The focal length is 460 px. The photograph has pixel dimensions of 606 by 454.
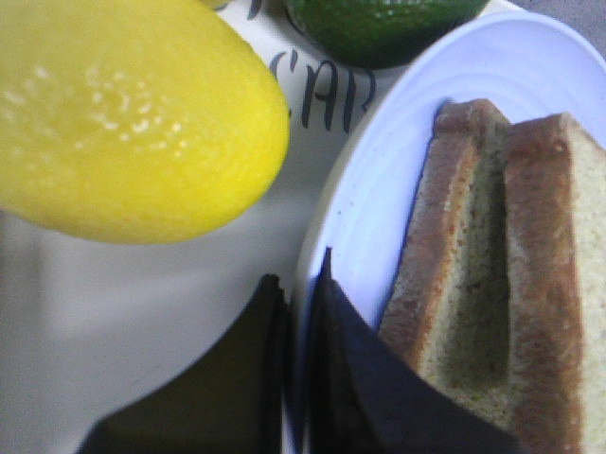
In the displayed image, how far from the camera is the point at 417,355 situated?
0.148 m

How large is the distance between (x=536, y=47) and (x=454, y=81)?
36mm

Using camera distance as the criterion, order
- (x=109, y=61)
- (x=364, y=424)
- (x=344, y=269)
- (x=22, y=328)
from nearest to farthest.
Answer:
(x=364, y=424) < (x=109, y=61) < (x=22, y=328) < (x=344, y=269)

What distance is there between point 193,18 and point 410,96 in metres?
0.088

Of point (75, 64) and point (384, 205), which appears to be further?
point (384, 205)

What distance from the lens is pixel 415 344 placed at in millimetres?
149

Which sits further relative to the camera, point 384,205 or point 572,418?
point 384,205

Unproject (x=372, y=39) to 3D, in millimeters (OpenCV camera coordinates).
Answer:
(23, -55, 154)

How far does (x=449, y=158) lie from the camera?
0.546 ft

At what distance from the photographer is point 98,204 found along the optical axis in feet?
0.297

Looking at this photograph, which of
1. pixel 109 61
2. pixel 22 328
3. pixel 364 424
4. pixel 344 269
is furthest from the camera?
pixel 344 269

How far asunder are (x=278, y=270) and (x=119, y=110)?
3.66 inches

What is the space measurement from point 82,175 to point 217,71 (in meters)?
0.034

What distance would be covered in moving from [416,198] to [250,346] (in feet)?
0.343

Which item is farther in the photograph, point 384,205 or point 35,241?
point 384,205

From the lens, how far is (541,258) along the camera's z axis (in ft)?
0.468

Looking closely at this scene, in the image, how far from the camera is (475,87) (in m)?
0.183

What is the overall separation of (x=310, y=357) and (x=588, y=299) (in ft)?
0.296

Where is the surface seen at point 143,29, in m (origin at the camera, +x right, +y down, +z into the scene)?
(-0.030, -0.033, 0.087)

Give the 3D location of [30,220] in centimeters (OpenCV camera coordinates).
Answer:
(-5.4, 0.3, 9.2)

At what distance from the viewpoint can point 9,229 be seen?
11.4 cm

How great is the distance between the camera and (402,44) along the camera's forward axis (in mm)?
159

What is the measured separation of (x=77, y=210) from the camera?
0.090m
